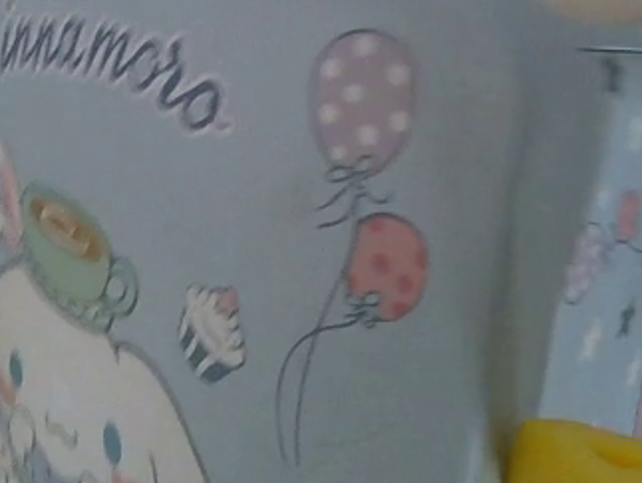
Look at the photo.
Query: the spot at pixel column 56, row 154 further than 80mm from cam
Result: Yes.
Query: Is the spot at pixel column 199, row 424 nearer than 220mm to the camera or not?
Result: Yes.
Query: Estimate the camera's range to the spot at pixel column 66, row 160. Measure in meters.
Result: 0.134m.
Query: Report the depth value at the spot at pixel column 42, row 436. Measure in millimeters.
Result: 156mm.
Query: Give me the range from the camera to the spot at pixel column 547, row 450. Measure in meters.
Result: 0.089m.
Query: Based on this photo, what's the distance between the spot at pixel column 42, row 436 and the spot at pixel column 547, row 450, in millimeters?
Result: 106mm.
